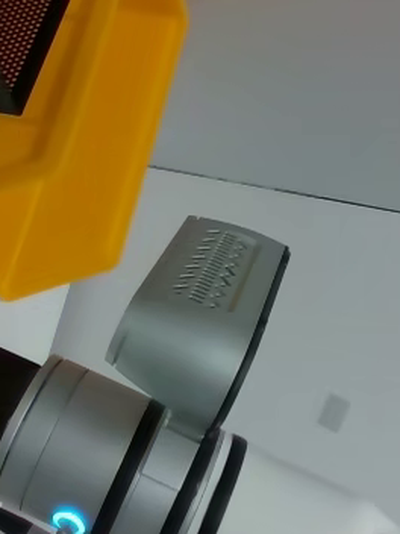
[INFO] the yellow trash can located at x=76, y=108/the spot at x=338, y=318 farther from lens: The spot at x=338, y=318
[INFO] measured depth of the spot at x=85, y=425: 349 mm
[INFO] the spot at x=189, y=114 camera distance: 782 mm
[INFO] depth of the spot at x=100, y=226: 571 mm
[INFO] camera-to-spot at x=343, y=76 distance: 661 mm
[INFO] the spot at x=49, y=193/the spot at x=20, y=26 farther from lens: The spot at x=49, y=193
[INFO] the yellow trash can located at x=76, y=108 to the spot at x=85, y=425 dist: 169 mm
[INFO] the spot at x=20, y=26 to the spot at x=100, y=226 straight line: 171 mm
